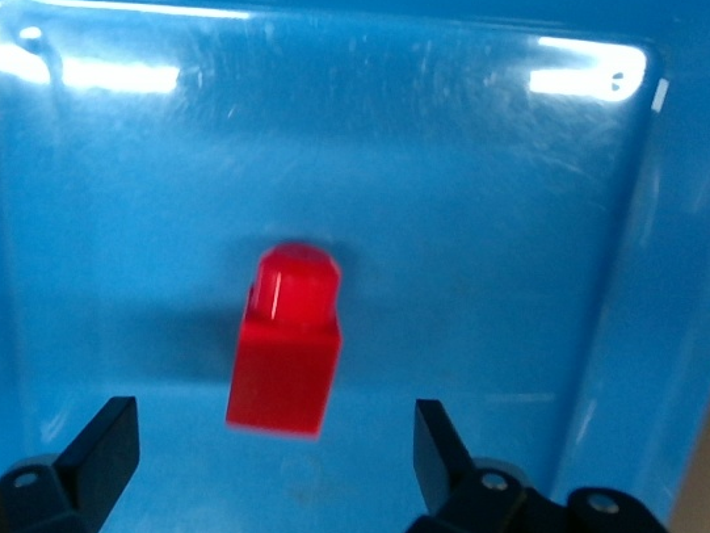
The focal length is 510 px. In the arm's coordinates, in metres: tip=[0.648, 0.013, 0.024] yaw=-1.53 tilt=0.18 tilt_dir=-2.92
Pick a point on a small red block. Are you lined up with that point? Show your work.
Small red block: pixel (286, 339)
Where the gripper would land: (275, 433)
Error right in the picture ≈ 0.004 m
Error up in the picture ≈ 0.035 m
Picture right, in the arm's axes = (cos(yaw), sin(yaw)) = (cos(-1.53), sin(-1.53)) = (0.041, -0.999)
Picture up, in the arm's axes = (-sin(yaw), cos(yaw)) = (0.999, 0.041)
Move = error right * picture right + error up * picture up = 0.004 * (0.041, -0.999) + 0.035 * (0.999, 0.041) = (0.035, -0.003) m
Target = tip + move = (0.648, 0.013) + (0.035, -0.003) = (0.683, 0.010) m
Distance to move = sqrt(0.035^2 + (-0.003)^2) = 0.035 m
Lined up (within 0.02 m)? 0.035 >= 0.02, so no
